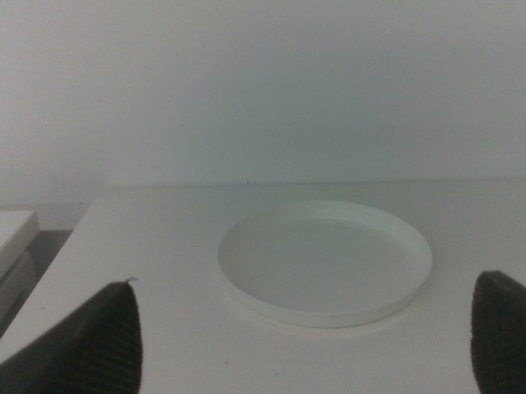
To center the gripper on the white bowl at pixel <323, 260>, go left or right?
Looks like right.
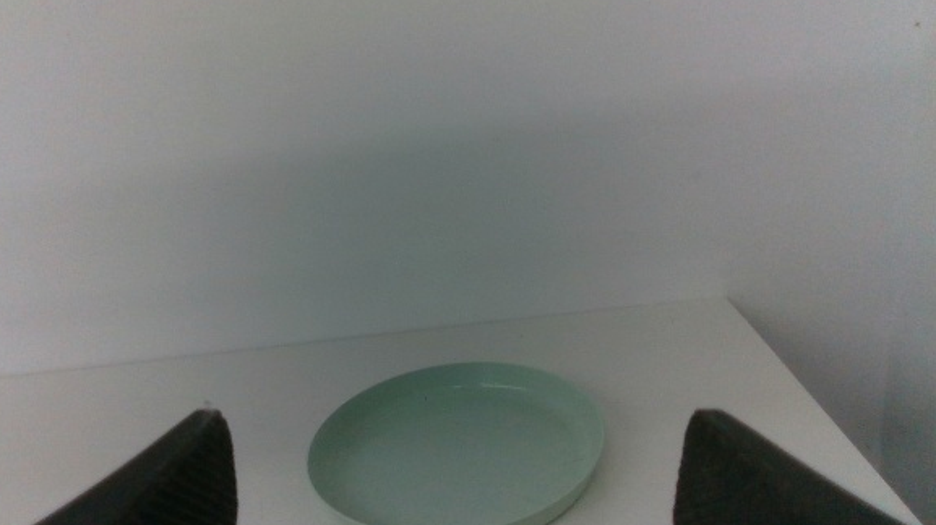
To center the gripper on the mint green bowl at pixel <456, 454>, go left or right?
Looks like right.
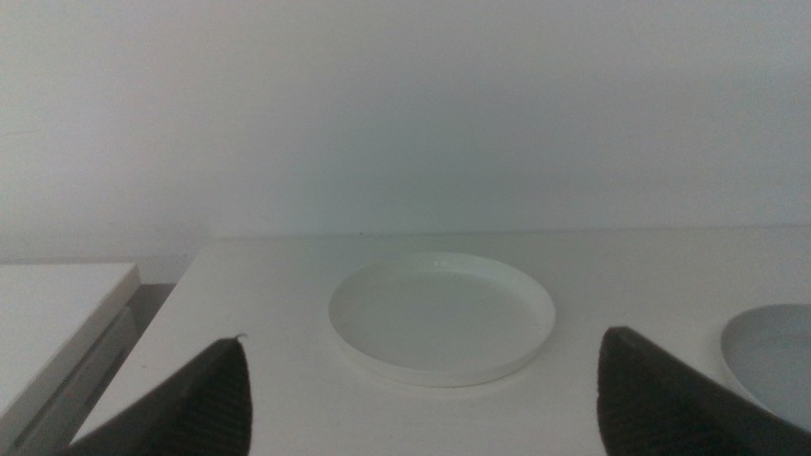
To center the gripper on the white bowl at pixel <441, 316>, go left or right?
Looks like right.
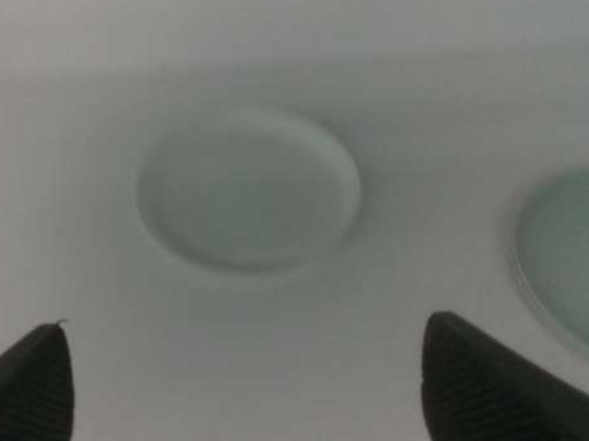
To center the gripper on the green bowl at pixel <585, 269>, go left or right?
Looks like right.
